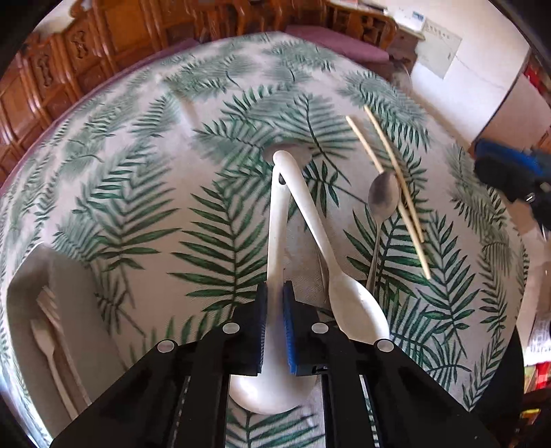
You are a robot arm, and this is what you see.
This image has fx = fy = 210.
Q: I'd like to know the distance between the gripped white spoon @ (x=277, y=224) and the point at (x=420, y=253).
A: Looks like 4.9 in.
Q: What is the Euclidean distance between the leaf-print worktop @ (x=138, y=214) and the metal spoon @ (x=382, y=196)?
A: It's about 8.3 in.
Q: distance camera the gripped white spoon @ (x=277, y=224)
A: Approximately 5.7 in.
Q: Find the distance between the point at (x=310, y=286) and the point at (x=181, y=308).
A: 3.6 in or so.
